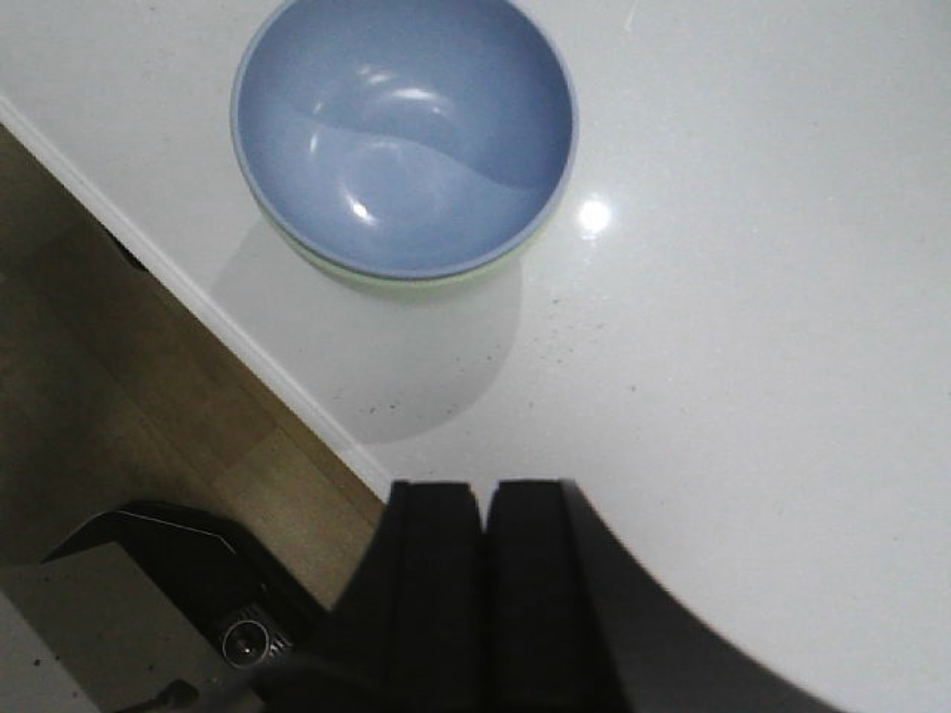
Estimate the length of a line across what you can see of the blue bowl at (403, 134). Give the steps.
Actual size ≈ 13.3 cm
Opposite edges: (234, 139), (572, 139)
Size in pixels = 572 - 234 = 338 px
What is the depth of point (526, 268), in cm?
35.0
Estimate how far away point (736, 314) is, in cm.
34.7
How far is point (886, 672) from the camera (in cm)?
29.3
